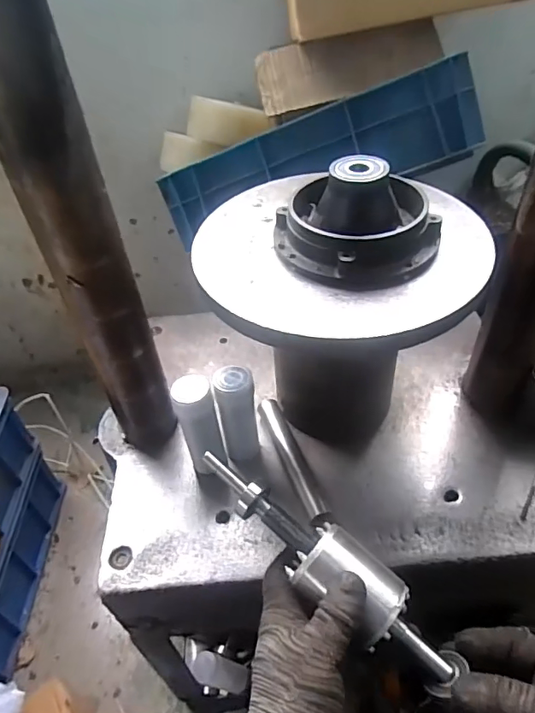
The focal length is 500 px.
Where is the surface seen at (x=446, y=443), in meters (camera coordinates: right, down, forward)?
(0.192, 0.093, 0.540)

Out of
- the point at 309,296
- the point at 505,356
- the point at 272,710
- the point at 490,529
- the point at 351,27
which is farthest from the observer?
the point at 351,27

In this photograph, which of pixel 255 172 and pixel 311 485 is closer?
pixel 311 485

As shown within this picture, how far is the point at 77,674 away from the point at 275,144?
2.785 feet

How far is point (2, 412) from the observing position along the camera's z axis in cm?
82.8

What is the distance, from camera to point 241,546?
472 mm

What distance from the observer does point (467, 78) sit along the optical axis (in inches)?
24.12

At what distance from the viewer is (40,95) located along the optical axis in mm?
322

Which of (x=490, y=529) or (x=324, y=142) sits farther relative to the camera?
(x=324, y=142)

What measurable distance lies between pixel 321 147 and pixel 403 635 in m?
0.563

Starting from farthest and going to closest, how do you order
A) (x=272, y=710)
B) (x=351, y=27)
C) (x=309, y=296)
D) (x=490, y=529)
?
(x=351, y=27), (x=490, y=529), (x=309, y=296), (x=272, y=710)

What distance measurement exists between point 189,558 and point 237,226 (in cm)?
31.8

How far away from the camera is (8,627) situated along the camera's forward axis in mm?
798

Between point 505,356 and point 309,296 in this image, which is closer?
point 309,296

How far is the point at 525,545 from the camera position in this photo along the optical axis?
1.483 ft

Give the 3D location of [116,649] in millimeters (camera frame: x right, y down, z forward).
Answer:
(-242, 470, 806)

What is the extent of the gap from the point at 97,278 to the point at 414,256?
0.261 m

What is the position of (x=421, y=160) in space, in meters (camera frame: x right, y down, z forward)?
(0.201, -0.256, 0.656)

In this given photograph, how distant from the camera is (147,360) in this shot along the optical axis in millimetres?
505

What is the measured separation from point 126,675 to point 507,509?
2.111 ft

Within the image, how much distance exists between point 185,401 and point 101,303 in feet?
0.375

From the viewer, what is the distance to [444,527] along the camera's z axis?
473mm

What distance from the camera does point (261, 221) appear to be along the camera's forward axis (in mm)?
491
